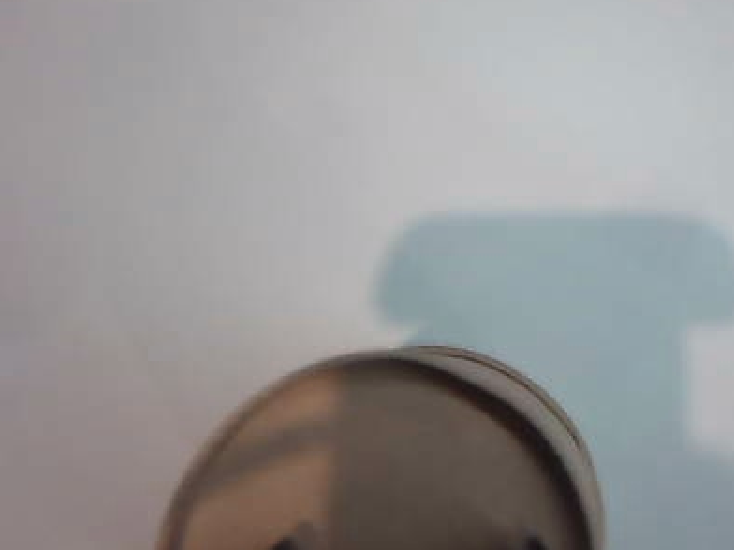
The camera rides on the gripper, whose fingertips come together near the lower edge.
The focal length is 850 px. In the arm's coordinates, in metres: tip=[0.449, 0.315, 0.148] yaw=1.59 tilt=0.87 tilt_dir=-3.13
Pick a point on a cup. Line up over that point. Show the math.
Cup: at (422, 511)
Going straight down, the gripper lands at: (413, 536)
Offset right in the picture: about 0.001 m
Offset up in the picture: about 0.003 m
Picture right, in the arm's axes = (cos(yaw), sin(yaw)) = (cos(1.59), sin(1.59)) = (-0.019, 1.000)
Picture up, in the arm's axes = (-sin(yaw), cos(yaw)) = (-1.000, -0.019)
Move = offset right * picture right + offset up * picture up = 0.001 * (-0.019, 1.000) + 0.003 * (-1.000, -0.019) = (-0.003, 0.001) m
Target = tip + move = (0.449, 0.315) + (-0.003, 0.001) = (0.446, 0.316) m
Length of the move = sqrt((-0.003)^2 + 0.001^2) = 0.003 m
Lined up already (within 0.02 m)? 0.003 < 0.02, so yes
